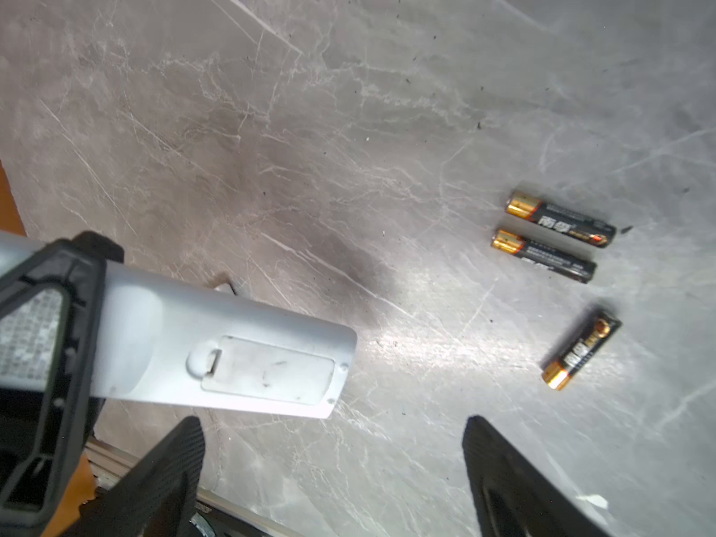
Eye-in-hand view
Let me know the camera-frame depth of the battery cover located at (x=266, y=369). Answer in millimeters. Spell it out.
one hundred thirty-eight millimetres
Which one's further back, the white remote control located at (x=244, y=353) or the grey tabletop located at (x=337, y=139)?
the grey tabletop
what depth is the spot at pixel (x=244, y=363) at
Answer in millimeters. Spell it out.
one hundred thirty-two millimetres
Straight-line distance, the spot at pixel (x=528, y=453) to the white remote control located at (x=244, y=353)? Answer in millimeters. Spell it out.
one hundred seventy-two millimetres
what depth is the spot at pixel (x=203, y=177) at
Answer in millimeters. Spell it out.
two hundred thirty-five millimetres
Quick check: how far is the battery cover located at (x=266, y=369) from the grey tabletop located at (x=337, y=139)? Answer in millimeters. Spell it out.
one hundred twenty-nine millimetres
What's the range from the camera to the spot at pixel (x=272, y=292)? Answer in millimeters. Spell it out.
two hundred thirty-five millimetres
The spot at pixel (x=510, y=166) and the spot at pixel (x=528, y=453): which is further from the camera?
the spot at pixel (x=528, y=453)
